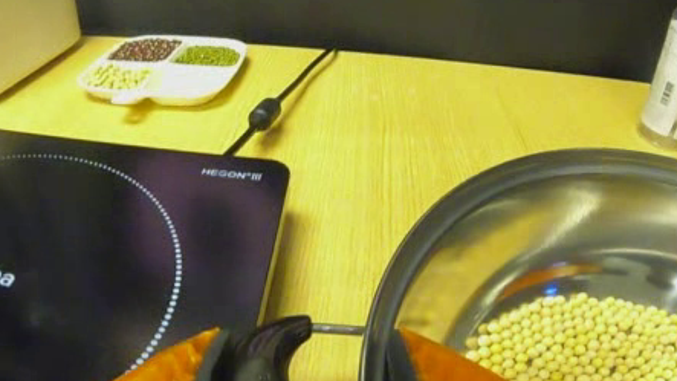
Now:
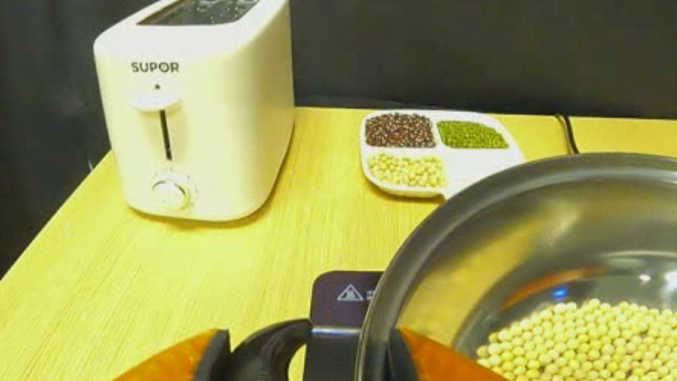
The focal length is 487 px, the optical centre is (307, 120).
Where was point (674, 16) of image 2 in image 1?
out of view
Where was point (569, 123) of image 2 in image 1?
[336, 56]
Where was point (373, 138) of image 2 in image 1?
[115, 54]
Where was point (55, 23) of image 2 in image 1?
out of view
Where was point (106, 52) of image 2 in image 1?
out of view
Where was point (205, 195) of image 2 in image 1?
out of view
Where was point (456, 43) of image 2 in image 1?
out of view
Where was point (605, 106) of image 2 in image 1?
[394, 44]
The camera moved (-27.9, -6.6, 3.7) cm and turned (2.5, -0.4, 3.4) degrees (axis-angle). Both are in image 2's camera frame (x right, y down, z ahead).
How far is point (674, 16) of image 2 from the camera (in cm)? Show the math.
Match in image 1: out of view, so can't triangulate
Estimated depth ≈ 46.2 cm
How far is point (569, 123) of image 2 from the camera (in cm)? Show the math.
Match in image 1: (336, 56)
Lens distortion: too large to triangulate
Estimated depth ≈ 53.4 cm
